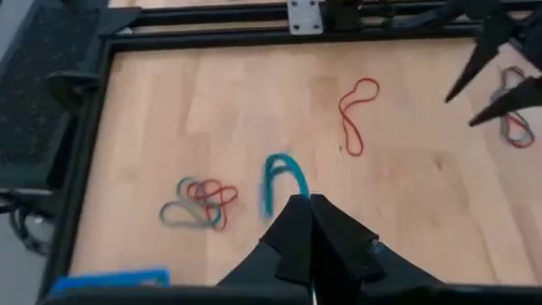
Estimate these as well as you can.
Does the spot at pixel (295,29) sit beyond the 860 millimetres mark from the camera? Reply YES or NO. NO
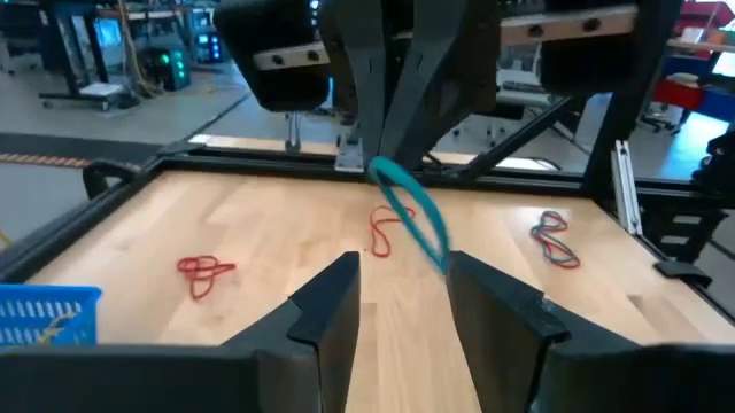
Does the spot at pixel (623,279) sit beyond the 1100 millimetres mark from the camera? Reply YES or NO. NO
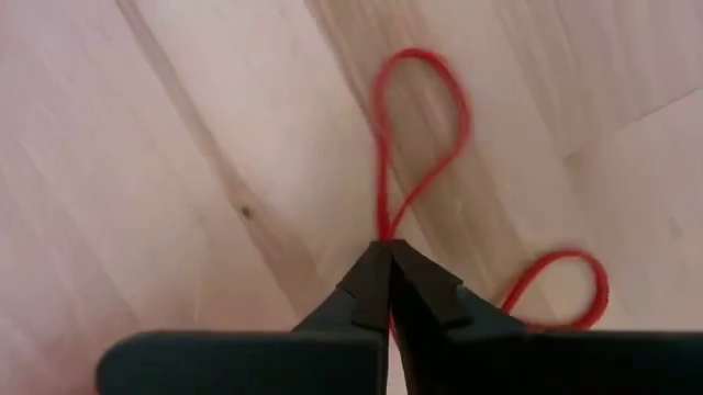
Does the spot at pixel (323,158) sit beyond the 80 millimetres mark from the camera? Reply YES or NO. YES
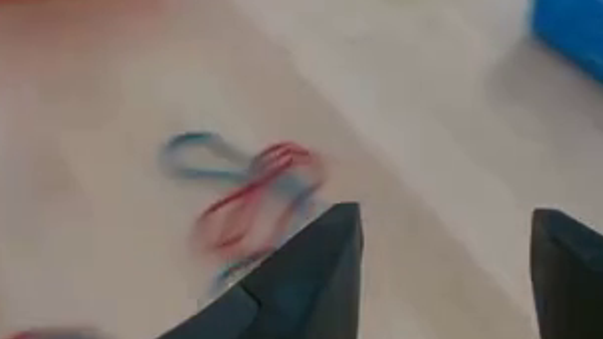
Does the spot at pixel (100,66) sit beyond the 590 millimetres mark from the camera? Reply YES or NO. NO
